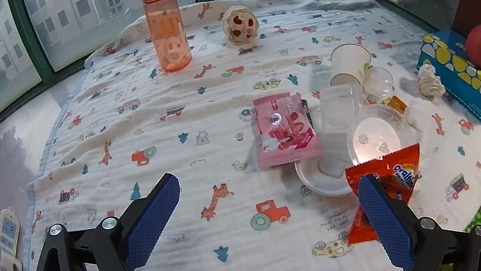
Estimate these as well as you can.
If a scanner read the photo column by column starting from the right, which would it reach first: the round plush toy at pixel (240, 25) or the paper cup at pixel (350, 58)?
Answer:
the paper cup
To stop the round plush toy from being pushed sideways into the paper cup, which side of the round plush toy should a stopper go on, left or right, as the camera sees it?
Answer:
right
